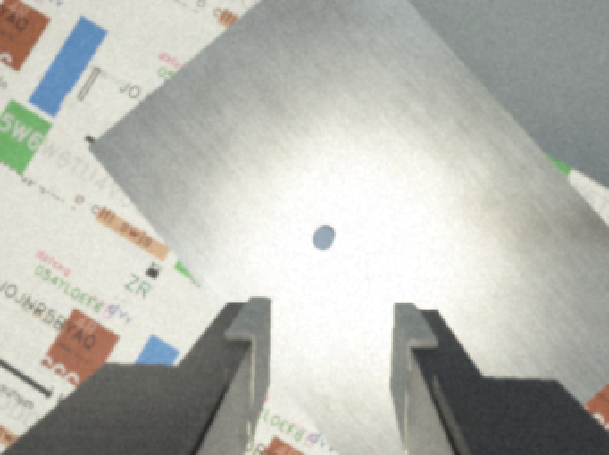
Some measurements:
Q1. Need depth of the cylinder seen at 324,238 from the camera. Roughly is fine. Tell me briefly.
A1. I'd say 46 cm.

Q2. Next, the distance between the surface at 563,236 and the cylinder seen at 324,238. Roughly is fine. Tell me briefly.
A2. The distance is about 24 cm.

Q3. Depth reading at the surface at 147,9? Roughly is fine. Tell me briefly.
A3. I'd estimate 52 cm.

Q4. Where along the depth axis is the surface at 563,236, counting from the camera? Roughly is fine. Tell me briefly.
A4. It's about 50 cm away.

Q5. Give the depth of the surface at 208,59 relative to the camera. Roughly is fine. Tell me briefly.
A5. 52 cm.

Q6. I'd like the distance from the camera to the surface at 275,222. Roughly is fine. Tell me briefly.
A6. 52 cm.

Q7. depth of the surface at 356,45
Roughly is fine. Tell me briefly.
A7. Somewhere near 50 cm.

